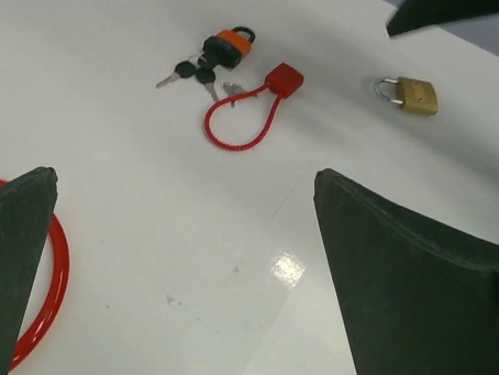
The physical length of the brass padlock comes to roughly 7 cm.
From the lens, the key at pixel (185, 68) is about 49 cm away.
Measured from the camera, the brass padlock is 49 cm away.
